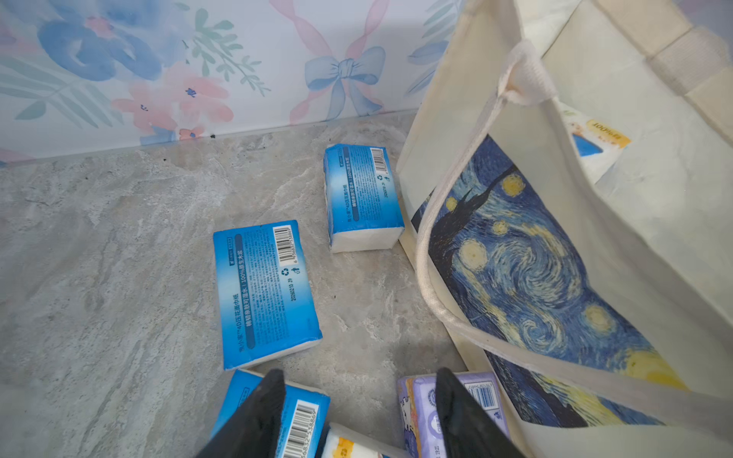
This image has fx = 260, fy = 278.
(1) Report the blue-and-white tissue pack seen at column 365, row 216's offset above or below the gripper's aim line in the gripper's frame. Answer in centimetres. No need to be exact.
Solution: You'd move 4 centimetres down.
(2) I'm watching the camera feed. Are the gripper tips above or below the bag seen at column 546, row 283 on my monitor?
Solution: In the photo, the gripper tips are below the bag seen at column 546, row 283.
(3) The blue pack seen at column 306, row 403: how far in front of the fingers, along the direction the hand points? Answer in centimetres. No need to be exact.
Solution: About 7 centimetres.
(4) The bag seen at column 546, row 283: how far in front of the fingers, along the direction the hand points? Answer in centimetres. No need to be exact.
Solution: About 11 centimetres.
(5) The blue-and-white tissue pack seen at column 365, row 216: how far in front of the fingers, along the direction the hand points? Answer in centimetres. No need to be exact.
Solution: About 23 centimetres.
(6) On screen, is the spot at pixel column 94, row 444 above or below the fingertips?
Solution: In the photo, the spot at pixel column 94, row 444 is below the fingertips.
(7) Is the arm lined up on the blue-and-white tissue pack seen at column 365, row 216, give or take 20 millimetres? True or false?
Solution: false
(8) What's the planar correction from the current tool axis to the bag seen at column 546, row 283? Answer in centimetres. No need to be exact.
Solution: Aligning the claw with the bag seen at column 546, row 283 in gripper coordinates takes 15 centimetres to the right and 4 centimetres down.
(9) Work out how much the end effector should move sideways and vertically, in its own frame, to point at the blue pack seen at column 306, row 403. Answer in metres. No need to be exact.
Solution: The gripper should go 0.05 metres to the left and 0.14 metres down.
